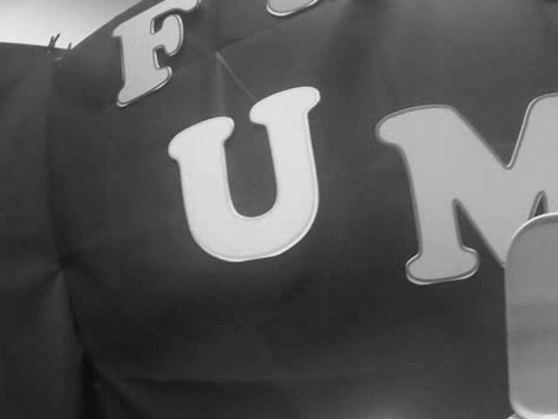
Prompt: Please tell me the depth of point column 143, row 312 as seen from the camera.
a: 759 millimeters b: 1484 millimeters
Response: a

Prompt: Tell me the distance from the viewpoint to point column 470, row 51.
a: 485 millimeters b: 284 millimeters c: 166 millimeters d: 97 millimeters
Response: a

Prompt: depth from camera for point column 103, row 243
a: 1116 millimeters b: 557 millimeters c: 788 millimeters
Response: c

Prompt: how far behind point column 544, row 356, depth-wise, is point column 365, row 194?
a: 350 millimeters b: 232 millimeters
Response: a

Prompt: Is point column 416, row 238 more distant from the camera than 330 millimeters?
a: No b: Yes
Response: b

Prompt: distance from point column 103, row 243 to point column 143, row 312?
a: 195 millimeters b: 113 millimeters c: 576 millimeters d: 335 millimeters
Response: a

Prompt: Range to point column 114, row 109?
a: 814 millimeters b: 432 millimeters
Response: a

